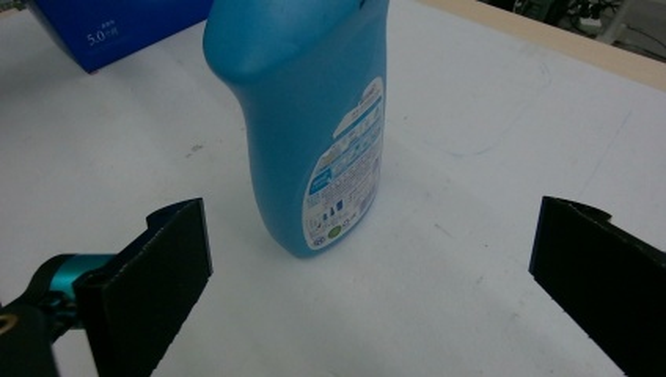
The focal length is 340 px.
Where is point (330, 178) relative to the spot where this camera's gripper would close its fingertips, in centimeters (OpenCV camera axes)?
(-1.0, -1.2, 6.8)

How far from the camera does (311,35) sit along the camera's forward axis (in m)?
0.120

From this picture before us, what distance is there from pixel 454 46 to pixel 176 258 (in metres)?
0.387

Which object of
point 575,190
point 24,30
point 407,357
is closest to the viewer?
point 407,357

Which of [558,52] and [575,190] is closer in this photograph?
[575,190]

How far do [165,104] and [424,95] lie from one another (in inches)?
10.01

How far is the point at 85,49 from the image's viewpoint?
359 millimetres

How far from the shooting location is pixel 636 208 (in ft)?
0.797

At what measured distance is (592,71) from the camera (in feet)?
1.116

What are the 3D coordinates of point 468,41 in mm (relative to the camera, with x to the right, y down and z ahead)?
(153, -165, 382)

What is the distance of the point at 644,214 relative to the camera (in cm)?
24.0

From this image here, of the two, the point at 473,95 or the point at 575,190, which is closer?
the point at 575,190

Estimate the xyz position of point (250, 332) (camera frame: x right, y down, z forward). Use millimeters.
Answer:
(-49, 86, 203)

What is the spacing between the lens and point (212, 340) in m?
0.201

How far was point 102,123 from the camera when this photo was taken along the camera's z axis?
32.4 cm

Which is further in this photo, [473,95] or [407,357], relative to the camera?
[473,95]

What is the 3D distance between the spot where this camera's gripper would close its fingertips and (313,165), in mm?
58

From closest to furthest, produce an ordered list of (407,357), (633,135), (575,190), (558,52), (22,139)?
(407,357) → (575,190) → (633,135) → (22,139) → (558,52)

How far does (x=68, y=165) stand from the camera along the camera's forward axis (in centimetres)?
29.2

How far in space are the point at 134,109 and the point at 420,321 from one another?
1.054ft

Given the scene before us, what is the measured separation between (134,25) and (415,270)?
396mm

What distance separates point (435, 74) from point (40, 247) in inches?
14.54

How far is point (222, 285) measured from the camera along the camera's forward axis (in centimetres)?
22.2

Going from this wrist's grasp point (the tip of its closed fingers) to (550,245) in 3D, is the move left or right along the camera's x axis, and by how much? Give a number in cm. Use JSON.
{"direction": "right", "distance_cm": 4.8}

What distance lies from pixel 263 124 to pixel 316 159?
32 millimetres

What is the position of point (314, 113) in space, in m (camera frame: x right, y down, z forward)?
(-0.007, -0.031, 0.146)

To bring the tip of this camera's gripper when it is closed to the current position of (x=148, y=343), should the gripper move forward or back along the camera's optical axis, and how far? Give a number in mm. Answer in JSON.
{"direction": "back", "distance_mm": 46}
